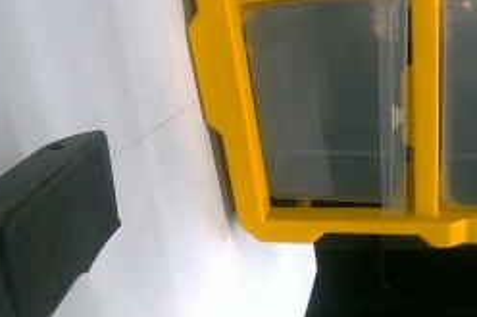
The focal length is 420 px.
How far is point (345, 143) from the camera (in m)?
0.228
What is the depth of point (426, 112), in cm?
20.2
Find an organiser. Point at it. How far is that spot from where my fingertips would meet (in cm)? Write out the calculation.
Where the fingertips would meet: at (316, 158), depth ≈ 11.2 cm
Organiser: at (326, 41), depth ≈ 20.7 cm
Ahead = object depth − fingertip depth = 20.7 − 11.2 = 9.5 cm
Right of the fingertips ≈ 1.2 cm
Down from the fingertips ≈ -5.3 cm
Straight-line distance = √(ahead² + right² + down²) = √(9.5² + 1.2² + (-5.3)²) = 10.9 cm
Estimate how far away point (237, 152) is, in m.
0.229
